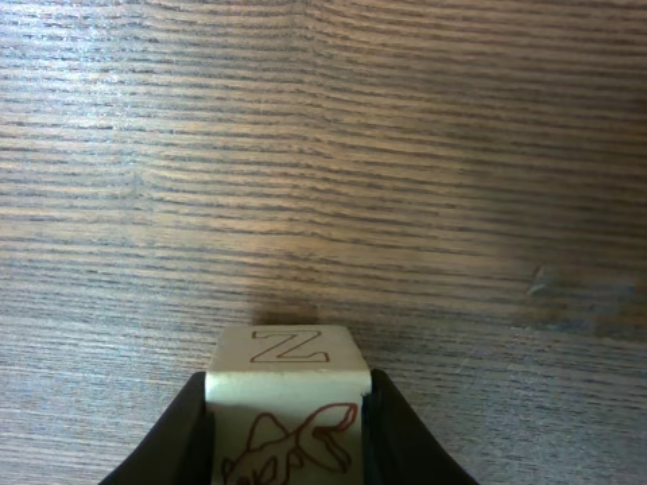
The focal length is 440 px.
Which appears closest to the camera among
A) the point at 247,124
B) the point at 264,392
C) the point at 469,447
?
the point at 264,392

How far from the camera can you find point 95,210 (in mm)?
107

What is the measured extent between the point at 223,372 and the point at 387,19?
0.268 ft

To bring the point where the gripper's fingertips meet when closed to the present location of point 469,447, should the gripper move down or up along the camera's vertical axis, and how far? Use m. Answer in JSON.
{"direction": "down", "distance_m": 0.025}

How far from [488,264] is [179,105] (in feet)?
0.28

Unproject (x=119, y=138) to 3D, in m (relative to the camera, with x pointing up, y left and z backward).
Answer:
(0.025, 0.050, -0.103)

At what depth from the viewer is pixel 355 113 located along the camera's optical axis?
0.336 ft

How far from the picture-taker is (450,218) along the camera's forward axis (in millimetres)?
110

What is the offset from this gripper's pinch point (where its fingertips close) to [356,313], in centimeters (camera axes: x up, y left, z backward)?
(1.5, -1.7, -2.2)

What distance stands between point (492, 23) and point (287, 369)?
3.36 inches

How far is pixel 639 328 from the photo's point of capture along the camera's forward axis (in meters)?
0.12

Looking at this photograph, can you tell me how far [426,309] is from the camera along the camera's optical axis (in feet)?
0.38

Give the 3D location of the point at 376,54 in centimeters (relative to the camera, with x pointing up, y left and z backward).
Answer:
(4.2, -1.2, -9.9)

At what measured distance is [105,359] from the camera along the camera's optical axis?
4.70 inches

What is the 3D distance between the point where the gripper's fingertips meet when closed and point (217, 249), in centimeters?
4.1

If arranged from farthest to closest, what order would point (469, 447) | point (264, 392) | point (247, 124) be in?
point (469, 447), point (247, 124), point (264, 392)

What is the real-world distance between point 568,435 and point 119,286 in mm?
132

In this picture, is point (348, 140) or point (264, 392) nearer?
point (264, 392)

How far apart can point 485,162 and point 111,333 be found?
0.11 metres

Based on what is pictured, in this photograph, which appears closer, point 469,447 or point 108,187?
point 108,187

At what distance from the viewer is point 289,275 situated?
0.11 metres

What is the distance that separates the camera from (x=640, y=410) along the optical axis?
4.94 inches

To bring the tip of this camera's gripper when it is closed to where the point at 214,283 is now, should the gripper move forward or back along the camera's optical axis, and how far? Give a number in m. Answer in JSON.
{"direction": "forward", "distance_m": 0.019}

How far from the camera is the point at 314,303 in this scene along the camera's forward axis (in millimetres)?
115

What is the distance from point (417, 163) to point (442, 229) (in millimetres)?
18

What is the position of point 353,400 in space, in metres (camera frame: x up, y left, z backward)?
(-0.029, -0.005, -0.081)

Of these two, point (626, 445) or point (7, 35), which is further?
point (626, 445)
